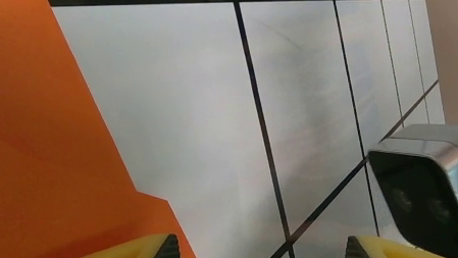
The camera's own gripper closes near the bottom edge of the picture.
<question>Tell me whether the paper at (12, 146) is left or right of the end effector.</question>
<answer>left</answer>
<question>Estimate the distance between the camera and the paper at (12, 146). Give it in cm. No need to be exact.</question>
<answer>approximately 8 centimeters</answer>
